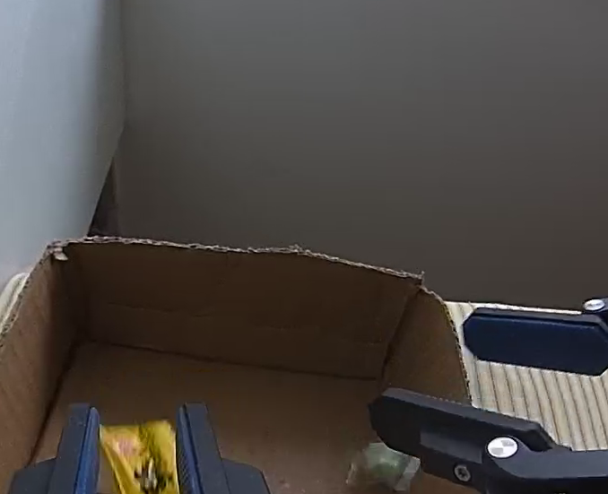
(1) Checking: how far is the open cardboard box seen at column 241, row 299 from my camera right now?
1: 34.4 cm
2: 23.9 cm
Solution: 2
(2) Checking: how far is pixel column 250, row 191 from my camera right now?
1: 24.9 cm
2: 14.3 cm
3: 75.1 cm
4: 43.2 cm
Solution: 3
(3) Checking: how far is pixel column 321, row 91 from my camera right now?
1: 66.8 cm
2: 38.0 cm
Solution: 1
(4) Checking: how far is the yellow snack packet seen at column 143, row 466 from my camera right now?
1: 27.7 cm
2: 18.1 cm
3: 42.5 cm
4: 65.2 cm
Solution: 2
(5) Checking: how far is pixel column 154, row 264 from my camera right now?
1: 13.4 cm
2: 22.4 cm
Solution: 2
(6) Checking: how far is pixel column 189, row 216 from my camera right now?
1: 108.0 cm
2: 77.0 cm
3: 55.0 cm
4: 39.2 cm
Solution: 2
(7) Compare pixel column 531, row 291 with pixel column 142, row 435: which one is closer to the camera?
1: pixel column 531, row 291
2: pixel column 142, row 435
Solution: 2
